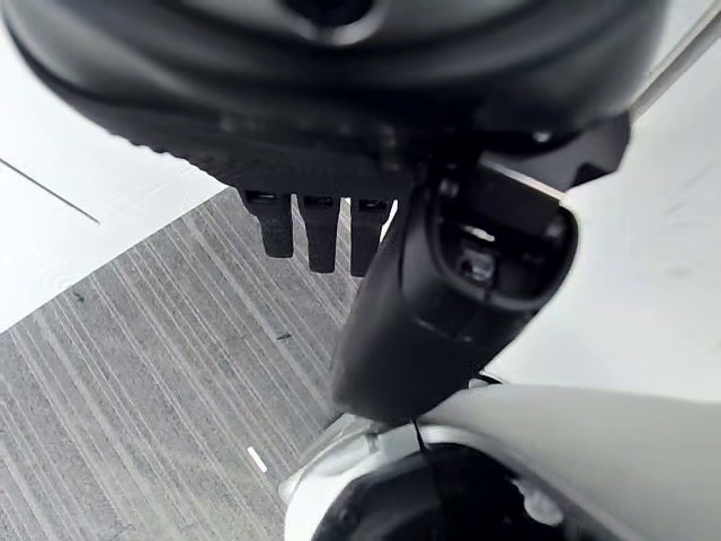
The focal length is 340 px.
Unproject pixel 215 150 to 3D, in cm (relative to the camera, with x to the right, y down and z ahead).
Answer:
(-2.8, -2.3, 6.0)

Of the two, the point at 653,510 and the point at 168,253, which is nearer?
the point at 653,510

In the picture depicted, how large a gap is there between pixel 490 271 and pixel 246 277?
68.7 centimetres

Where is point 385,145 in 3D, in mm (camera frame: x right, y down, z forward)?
(2, -21, 53)

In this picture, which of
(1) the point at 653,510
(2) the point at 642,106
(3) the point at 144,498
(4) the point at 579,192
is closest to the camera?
(1) the point at 653,510

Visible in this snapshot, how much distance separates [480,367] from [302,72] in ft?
0.19

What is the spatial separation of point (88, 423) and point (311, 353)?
422 millimetres

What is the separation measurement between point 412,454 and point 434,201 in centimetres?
5.2

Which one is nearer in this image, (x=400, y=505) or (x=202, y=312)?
(x=400, y=505)

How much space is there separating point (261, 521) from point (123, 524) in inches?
9.65

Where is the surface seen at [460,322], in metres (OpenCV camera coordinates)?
(0.015, 0.007, 0.060)

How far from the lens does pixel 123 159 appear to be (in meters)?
0.54

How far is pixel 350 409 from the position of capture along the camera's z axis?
0.311ft

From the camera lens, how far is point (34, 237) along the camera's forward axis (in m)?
0.55

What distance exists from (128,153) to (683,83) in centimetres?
66.2

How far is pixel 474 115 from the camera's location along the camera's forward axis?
0.157 feet

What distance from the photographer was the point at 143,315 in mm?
668

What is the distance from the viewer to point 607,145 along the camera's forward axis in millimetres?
54

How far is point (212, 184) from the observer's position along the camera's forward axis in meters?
0.71

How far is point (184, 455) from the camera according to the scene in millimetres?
619

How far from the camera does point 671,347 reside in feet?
0.79

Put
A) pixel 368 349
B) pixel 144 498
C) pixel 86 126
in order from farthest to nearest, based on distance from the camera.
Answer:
pixel 144 498 > pixel 86 126 > pixel 368 349

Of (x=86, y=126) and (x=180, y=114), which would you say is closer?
(x=180, y=114)
